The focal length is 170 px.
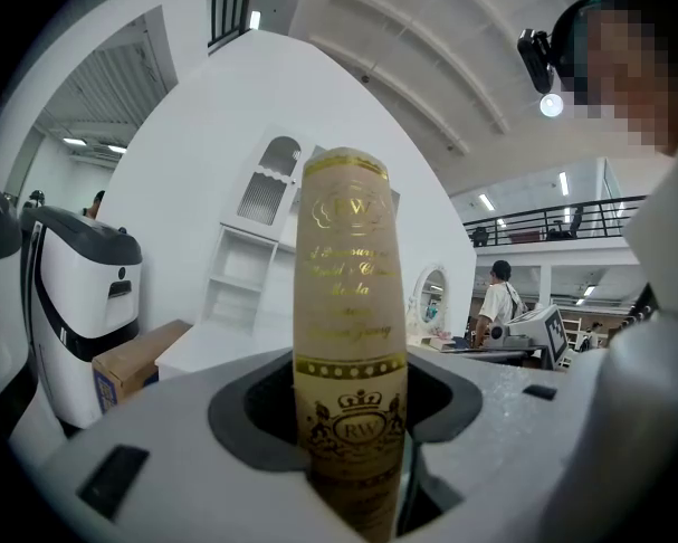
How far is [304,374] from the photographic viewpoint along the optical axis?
71mm

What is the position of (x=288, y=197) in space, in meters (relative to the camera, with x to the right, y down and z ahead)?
(-0.261, -0.382, 0.808)

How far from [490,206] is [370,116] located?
551.3 cm

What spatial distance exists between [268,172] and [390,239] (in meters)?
0.923

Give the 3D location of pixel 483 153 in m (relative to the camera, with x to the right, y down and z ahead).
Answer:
(4.178, -3.420, 3.329)

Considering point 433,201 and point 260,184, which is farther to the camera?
point 433,201

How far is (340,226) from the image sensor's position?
0.078 m

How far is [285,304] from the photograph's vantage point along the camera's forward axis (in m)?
1.056

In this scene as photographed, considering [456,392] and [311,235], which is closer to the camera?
[456,392]

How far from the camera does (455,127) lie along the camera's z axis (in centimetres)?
327.4

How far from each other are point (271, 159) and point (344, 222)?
961 millimetres

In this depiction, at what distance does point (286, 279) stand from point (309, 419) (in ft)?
3.439

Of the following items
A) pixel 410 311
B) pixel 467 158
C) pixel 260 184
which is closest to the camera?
pixel 260 184

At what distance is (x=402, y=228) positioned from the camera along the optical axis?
1.448 meters

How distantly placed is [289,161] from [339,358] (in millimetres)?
1007

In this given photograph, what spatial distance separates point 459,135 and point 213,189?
238.84 inches

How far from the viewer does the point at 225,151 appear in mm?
860

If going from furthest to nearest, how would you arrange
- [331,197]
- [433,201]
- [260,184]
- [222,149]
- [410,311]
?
1. [433,201]
2. [410,311]
3. [222,149]
4. [260,184]
5. [331,197]

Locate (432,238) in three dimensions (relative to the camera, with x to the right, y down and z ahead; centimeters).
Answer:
(100.8, -35.2, 164.9)

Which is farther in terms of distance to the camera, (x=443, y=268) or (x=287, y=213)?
(x=443, y=268)

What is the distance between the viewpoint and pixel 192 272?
81.9 centimetres

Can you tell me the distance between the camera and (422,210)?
5.185ft

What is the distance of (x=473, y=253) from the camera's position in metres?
2.127
